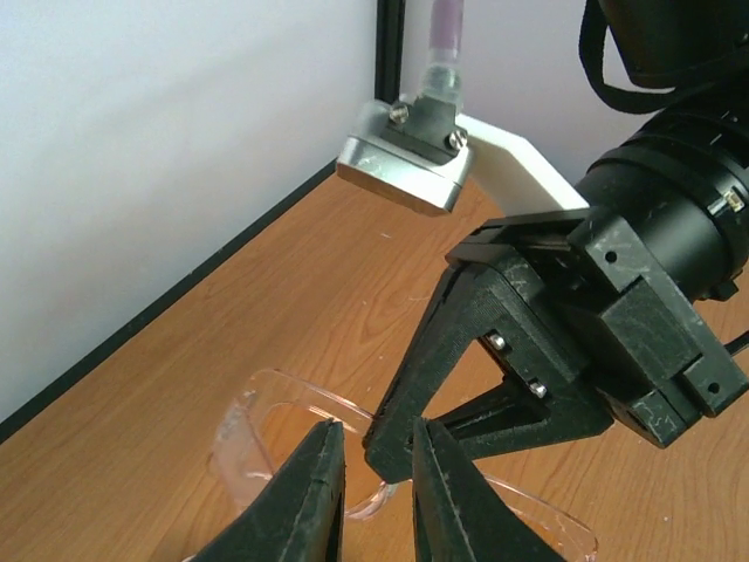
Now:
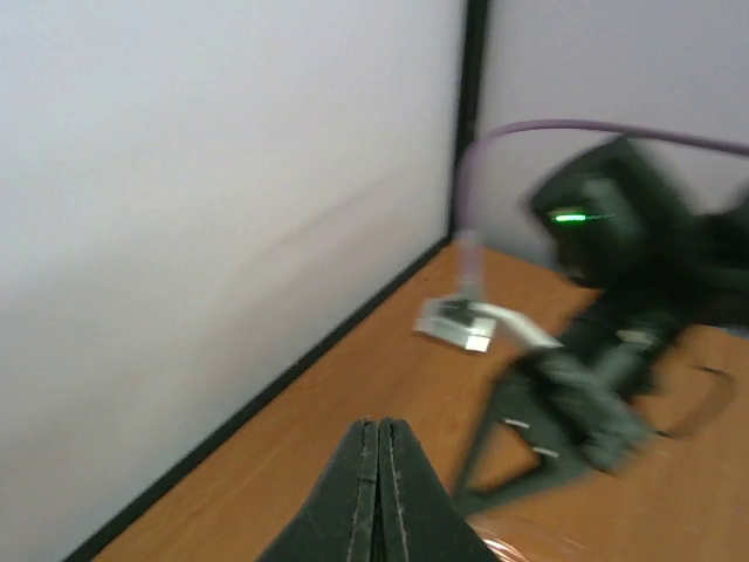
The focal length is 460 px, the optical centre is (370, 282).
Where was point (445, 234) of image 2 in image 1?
hidden
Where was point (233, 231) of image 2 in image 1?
[67, 94]
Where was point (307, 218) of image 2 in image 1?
[182, 87]
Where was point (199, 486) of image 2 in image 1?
[65, 413]
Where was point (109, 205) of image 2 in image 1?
out of view
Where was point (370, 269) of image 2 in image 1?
[279, 162]
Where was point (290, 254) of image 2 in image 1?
[164, 135]
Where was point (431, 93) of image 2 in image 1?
out of view
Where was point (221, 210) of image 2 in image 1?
[39, 60]
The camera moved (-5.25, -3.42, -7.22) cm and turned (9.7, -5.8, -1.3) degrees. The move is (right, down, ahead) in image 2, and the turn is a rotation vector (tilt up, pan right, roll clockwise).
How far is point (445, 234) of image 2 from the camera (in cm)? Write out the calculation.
Match in image 1: hidden, so can't triangulate
Estimated depth ≈ 84.0 cm
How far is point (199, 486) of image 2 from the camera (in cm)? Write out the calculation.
Match in image 1: (65, 413)
Lens distortion: small
With the camera's turn undone = (65, 413) rotated by (-9.7, 5.8, 1.3) degrees = (108, 485)
Disparity in x = 108 - 199 = -91 px
Pixels from centre = 108 - 370 = -262 px
Depth = (focal length · move right - pixels from centre · move ahead) / disparity = (460 · (-5.25) - (-262) · (-7.22)) / (-91) = (-2415 - 1891.64) / (-91) = -4306.64 / (-91) = 47.3 cm
